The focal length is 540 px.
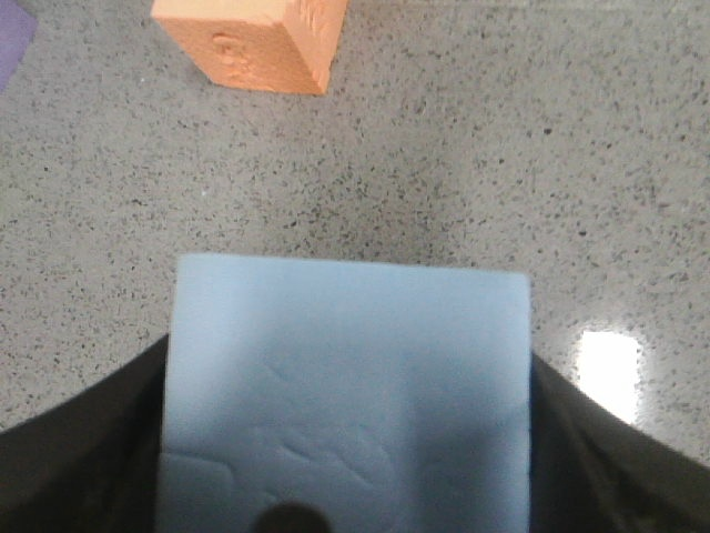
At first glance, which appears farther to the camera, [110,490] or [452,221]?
[452,221]

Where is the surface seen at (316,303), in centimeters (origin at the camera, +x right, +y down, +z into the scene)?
(-0.6, 1.0, 8.8)

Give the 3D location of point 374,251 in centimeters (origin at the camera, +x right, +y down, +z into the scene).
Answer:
(0.8, 0.4, 23.9)

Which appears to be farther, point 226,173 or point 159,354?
point 226,173

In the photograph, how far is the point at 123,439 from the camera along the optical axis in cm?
7.6

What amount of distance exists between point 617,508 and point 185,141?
0.252 meters

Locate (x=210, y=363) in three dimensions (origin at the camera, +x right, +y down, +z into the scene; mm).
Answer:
(-23, 19, 87)

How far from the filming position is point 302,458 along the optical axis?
0.084 meters

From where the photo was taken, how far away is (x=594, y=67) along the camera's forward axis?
9.38 inches

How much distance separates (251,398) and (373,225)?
161mm

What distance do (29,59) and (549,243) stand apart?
30.1cm

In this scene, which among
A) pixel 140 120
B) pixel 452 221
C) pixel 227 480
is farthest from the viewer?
pixel 140 120

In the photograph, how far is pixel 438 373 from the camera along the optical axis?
0.086 m

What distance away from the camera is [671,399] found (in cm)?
19.9

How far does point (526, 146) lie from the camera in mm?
236

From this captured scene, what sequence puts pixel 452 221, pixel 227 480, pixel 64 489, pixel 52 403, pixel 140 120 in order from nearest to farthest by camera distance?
1. pixel 64 489
2. pixel 227 480
3. pixel 452 221
4. pixel 52 403
5. pixel 140 120

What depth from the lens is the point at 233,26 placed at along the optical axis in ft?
0.708

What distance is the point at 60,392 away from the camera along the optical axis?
0.255 meters

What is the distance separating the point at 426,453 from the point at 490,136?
0.182 metres

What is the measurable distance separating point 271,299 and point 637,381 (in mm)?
170

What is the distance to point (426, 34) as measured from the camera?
26.1 centimetres

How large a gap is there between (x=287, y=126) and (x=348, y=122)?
1.20 inches

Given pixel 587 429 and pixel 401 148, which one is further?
pixel 401 148
